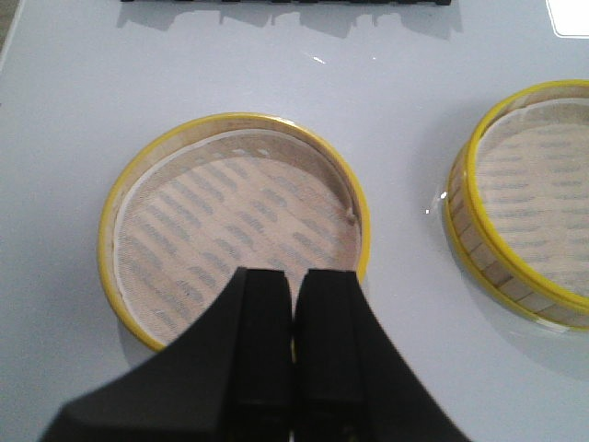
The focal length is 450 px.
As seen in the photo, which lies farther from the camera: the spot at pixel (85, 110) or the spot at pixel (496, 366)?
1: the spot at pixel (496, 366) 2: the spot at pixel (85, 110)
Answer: 2
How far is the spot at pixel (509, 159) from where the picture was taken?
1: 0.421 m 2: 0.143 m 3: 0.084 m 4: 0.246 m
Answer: 1
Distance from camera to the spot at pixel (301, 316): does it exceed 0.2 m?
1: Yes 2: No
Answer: 2
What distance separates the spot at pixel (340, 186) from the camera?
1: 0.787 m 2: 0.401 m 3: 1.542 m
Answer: 2
